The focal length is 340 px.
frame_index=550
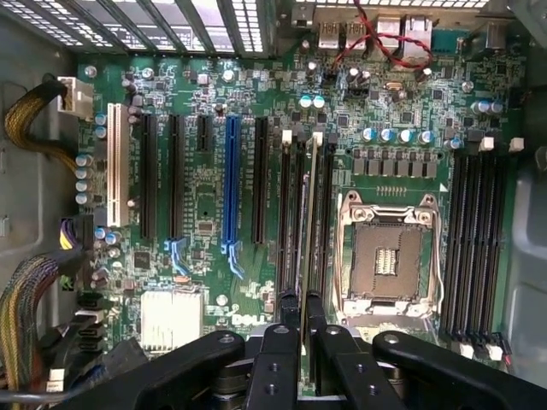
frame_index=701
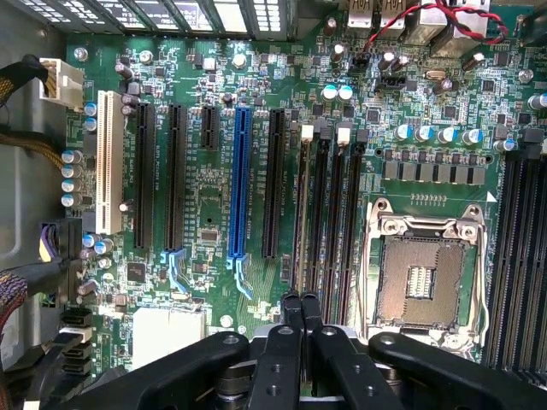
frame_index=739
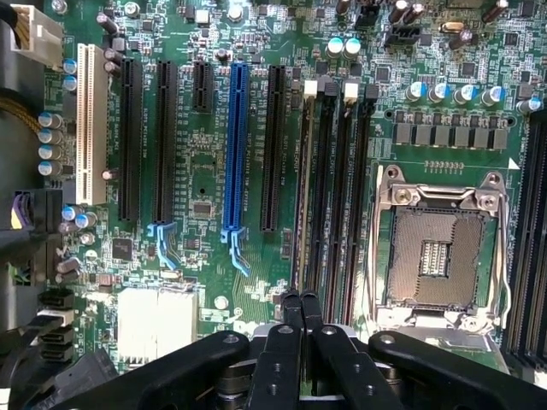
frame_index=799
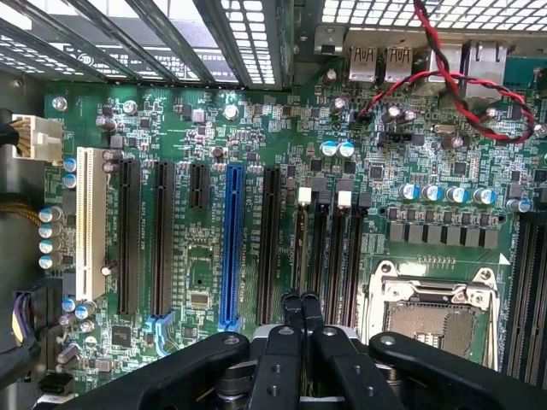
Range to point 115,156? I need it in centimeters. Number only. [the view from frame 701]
20.3
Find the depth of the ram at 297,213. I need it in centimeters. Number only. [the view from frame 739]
19.1
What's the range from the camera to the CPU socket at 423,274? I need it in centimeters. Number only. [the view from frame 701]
20.9
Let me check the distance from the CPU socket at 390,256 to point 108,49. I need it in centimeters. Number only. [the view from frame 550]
24.8
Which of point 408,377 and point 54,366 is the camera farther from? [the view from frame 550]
point 54,366
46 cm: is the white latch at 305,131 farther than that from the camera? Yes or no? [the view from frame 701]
no
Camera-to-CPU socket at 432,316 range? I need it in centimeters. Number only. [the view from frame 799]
19.1
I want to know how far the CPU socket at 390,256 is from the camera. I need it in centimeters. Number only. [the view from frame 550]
24.7
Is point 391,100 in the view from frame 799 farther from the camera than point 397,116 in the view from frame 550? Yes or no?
no
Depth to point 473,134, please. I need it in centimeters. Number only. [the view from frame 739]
18.0
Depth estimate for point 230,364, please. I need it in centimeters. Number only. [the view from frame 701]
9.6
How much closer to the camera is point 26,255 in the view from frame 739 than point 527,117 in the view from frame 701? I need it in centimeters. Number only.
5.0
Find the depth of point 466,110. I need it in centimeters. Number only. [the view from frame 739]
18.3
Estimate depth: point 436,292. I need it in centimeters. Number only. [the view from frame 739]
19.1
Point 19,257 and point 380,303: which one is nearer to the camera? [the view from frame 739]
point 19,257
